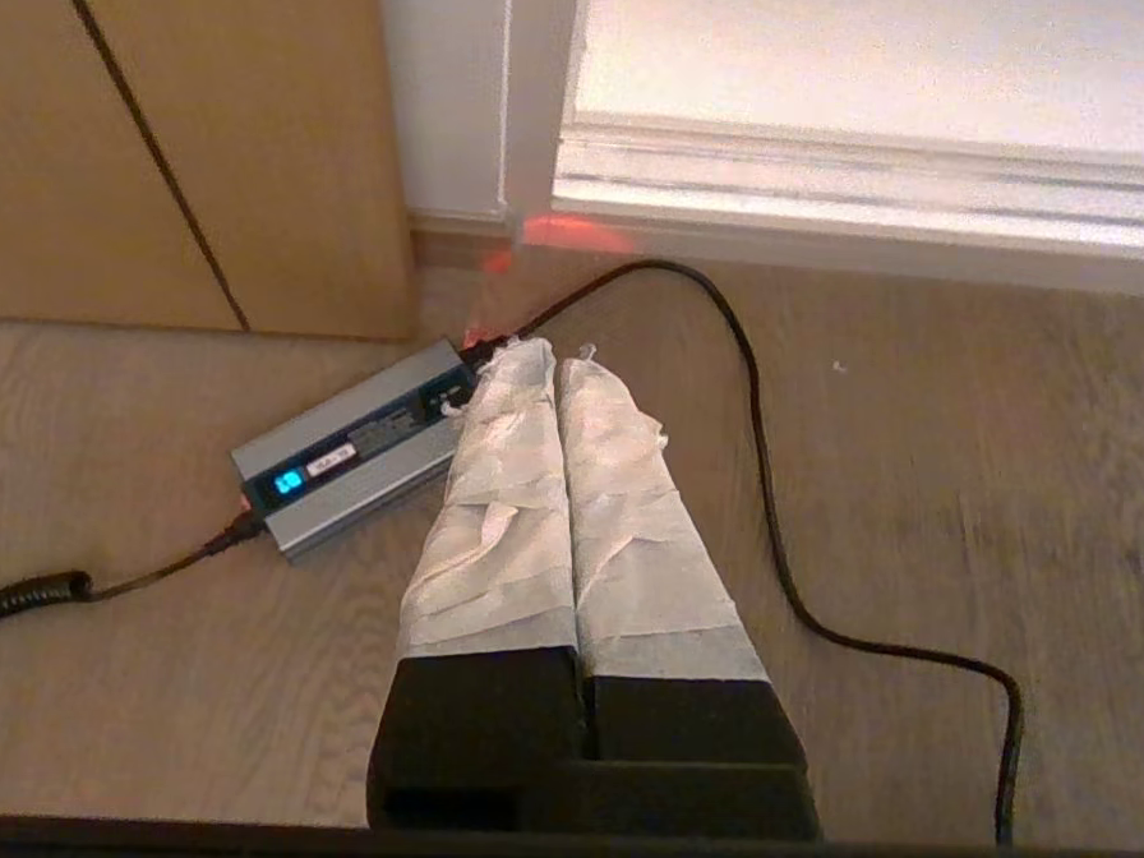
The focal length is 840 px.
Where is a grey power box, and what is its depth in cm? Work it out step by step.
Position in the image: (368, 444)
Opposite edges: (337, 394), (394, 497)
Size in the image = √((394 − 337)² + (497 − 394)²) = 118 px
Physical size ≈ 10.4 cm
Depth = focal length × physical size / size in the image = 840 × 10.4 / 118 = 74.0 cm
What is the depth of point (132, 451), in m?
0.769
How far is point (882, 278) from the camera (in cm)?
83.7
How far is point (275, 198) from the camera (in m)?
0.596
